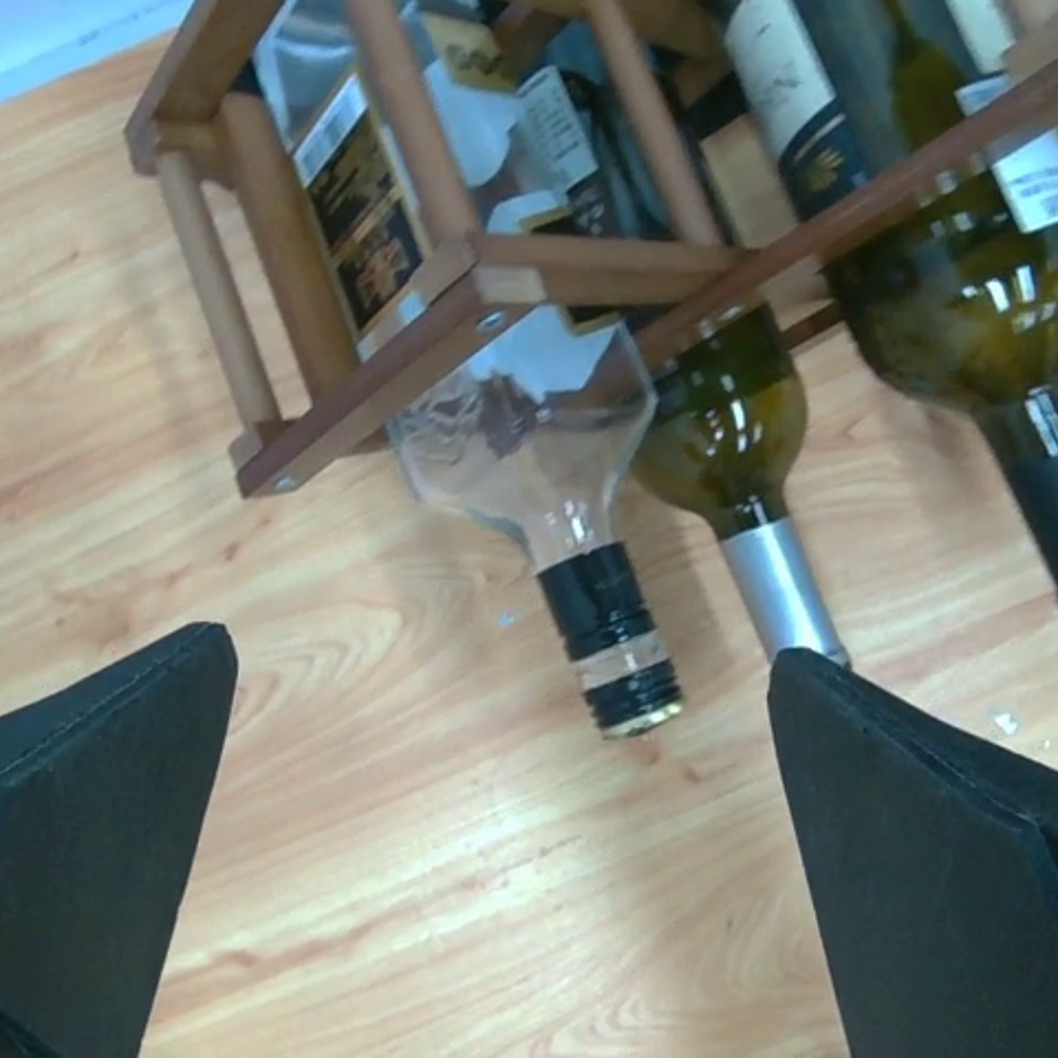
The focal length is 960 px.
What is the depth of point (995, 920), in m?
0.08
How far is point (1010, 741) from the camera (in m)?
0.43
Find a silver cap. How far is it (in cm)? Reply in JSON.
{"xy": [768, 560], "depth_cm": 35.2}
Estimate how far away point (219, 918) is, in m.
0.44
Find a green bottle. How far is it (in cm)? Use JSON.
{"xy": [968, 292], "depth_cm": 27.1}
